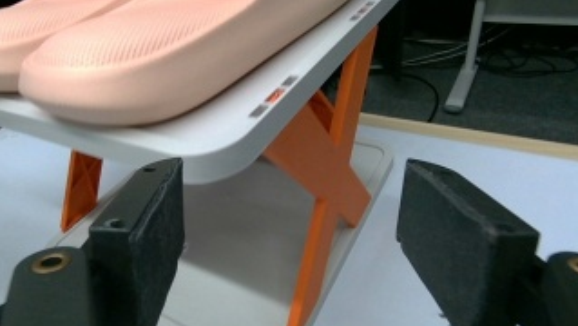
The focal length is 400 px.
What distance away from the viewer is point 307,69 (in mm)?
178

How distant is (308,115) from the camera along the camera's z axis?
0.190 m

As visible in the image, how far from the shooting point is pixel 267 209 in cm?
35.0

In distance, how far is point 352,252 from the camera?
318mm

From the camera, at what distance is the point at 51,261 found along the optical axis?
6.3 centimetres

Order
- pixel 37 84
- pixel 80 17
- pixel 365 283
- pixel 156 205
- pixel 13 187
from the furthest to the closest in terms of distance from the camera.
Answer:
pixel 13 187 → pixel 365 283 → pixel 80 17 → pixel 37 84 → pixel 156 205

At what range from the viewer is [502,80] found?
183.7cm

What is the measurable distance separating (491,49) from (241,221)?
206.6 cm

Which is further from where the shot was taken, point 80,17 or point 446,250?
point 80,17

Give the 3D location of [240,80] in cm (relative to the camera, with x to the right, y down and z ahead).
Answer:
(-2.3, -3.8, 18.2)

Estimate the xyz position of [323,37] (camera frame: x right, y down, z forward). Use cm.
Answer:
(1.8, -6.7, 21.2)

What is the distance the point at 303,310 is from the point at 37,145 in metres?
0.441

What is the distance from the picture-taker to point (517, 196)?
351mm

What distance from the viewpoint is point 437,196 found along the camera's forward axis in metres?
0.087

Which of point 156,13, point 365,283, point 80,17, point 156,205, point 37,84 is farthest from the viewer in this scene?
point 365,283

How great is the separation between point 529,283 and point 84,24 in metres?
0.180

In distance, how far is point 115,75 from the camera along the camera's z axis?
0.452ft

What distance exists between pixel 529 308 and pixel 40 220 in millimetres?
426

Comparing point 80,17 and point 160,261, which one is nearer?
point 160,261

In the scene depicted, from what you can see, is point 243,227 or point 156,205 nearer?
point 156,205

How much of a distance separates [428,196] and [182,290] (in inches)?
9.58

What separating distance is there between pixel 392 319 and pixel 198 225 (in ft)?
0.563

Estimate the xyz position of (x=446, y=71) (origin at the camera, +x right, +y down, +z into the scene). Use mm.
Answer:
(757, -444, 1968)
